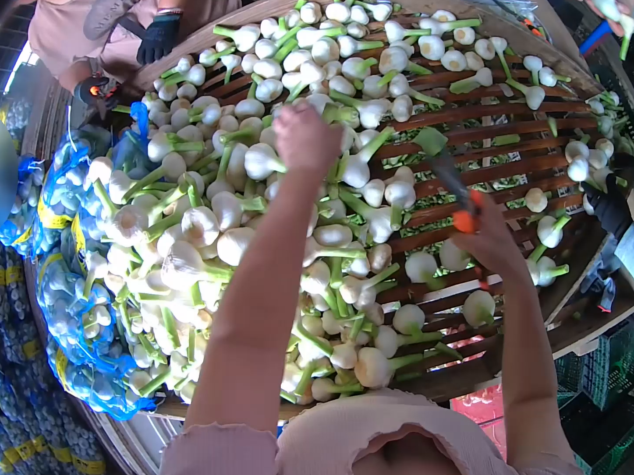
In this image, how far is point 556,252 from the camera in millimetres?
420

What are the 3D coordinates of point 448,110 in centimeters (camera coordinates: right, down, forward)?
(25.4, -26.0, 45.1)

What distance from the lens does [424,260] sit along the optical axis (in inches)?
17.88

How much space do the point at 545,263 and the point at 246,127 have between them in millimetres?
638

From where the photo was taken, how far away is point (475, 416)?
1.117 m

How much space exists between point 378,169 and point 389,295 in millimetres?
239

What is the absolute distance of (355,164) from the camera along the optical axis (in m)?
0.435

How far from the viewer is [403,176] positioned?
1.435ft

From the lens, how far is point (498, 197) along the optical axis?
0.433 m

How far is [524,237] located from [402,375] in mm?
388

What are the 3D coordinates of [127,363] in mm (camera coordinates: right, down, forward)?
(-530, 325, 548)

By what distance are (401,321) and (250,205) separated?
0.323m

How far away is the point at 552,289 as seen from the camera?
0.378 m

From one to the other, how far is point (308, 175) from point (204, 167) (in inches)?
11.92

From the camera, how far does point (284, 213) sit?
258mm

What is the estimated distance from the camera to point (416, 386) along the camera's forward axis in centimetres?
42.4

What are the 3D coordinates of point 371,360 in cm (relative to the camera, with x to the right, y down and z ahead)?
(8.4, 19.5, 39.4)
